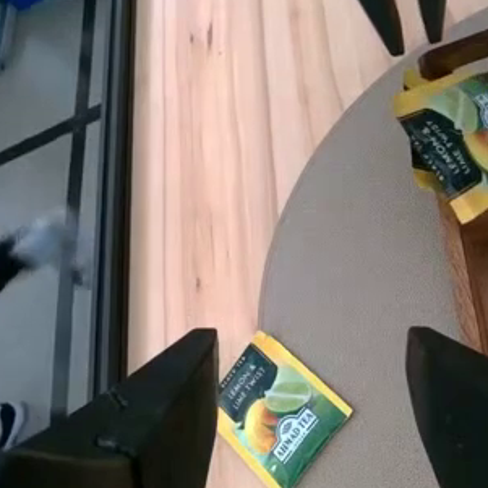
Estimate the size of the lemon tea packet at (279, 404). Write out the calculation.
Actual size ≈ 6.5 cm
Opposite edges: (237, 452), (310, 371)
Size in the image = √((310 − 237)² + (452 − 371)²) = 109 px
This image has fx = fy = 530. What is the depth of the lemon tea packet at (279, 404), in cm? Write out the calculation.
Distance from the camera = focal length × actual size / size in the image = 530 × 6.5 / 109 = 31.6 cm
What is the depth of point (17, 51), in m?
2.33
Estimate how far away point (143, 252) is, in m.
0.41
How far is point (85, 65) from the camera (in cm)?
203.0
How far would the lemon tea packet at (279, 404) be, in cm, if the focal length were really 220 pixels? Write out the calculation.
Distance from the camera = focal length × actual size / size in the image = 220 × 6.5 / 109 = 13.1 cm
